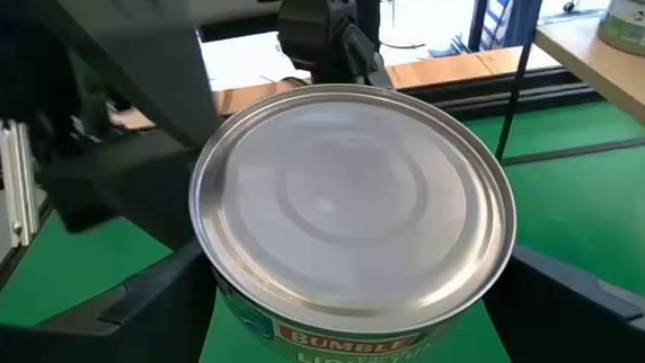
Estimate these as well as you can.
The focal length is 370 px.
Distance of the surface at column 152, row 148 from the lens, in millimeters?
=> Roughly 156 millimeters from the viewpoint.
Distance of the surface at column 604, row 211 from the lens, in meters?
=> The camera is 0.339 meters from the surface at column 604, row 211.
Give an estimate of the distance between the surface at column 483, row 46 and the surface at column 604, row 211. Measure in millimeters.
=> They're about 2410 millimeters apart.
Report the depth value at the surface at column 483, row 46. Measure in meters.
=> Depth: 2.422 meters.
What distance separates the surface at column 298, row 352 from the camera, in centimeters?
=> That's 8.4 centimeters.
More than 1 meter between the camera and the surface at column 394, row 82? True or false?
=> false
